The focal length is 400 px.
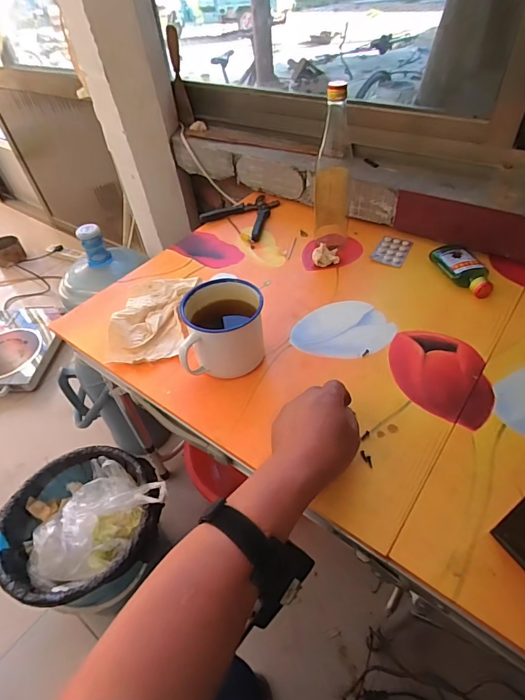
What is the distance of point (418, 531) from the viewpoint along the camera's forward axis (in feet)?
1.299

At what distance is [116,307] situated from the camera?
0.670 m

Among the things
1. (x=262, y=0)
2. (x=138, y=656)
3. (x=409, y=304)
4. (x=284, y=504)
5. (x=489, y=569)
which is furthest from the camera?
(x=262, y=0)

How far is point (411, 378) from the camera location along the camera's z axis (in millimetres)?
528

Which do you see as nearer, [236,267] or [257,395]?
[257,395]

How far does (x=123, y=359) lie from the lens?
582 millimetres

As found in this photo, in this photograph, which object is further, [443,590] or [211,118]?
[211,118]

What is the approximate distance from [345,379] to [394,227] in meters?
0.392

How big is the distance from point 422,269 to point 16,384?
1212 mm

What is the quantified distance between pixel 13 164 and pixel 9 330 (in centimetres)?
112.7

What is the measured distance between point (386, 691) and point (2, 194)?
102.56 inches

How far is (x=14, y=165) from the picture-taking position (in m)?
2.009

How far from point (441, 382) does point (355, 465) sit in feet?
0.536

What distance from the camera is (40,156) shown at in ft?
7.874

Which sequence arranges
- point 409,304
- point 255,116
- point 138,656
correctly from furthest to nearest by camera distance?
1. point 255,116
2. point 409,304
3. point 138,656

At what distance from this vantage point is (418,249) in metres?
0.718

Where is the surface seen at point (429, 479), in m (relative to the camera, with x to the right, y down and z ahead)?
(0.179, 0.139, 0.430)

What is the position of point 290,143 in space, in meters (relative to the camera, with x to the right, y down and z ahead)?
(0.064, -0.473, 0.921)

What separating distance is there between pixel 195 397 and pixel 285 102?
716 mm

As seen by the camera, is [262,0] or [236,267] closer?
[236,267]

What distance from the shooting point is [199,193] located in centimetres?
114.3

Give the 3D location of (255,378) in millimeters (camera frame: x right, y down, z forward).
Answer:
(-10, 38, 542)

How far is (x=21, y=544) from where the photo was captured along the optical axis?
29.14 inches
